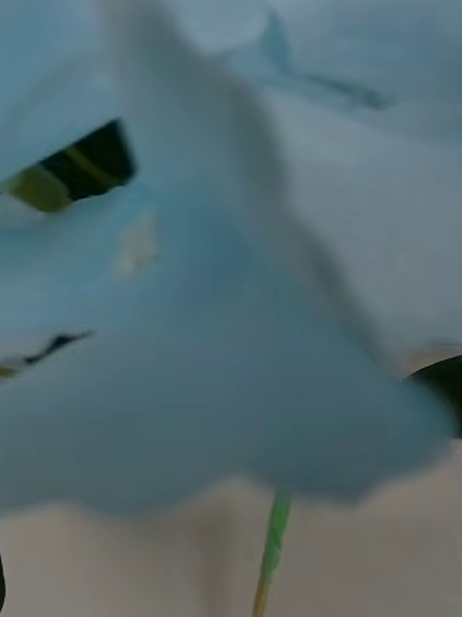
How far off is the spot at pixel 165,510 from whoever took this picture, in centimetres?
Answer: 15.3 cm.
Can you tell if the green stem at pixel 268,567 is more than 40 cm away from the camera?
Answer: No.
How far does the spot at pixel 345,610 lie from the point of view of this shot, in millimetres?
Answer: 164 mm.
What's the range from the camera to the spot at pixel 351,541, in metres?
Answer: 0.155 m.
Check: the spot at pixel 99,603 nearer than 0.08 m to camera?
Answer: No.
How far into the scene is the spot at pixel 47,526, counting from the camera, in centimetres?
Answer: 15.6 cm.
